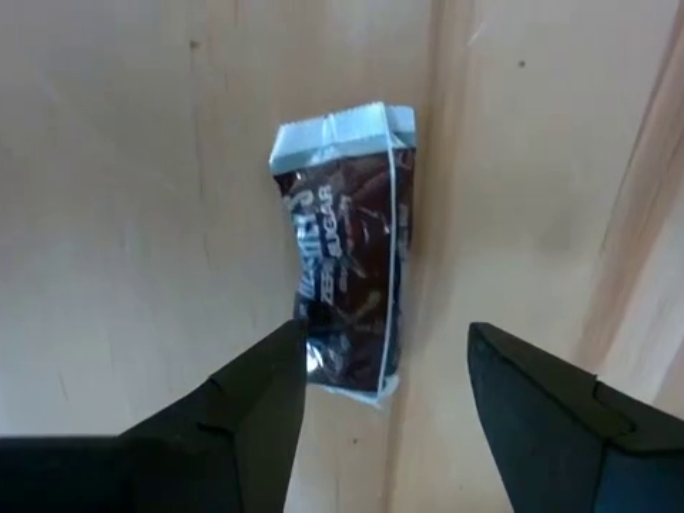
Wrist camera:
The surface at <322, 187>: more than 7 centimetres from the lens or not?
yes
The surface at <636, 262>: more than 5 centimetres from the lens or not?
yes
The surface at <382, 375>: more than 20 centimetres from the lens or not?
no
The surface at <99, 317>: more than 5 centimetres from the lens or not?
yes
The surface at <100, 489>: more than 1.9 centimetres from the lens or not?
yes
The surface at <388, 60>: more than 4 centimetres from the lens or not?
yes
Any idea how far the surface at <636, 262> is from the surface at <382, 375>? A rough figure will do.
around 8 centimetres
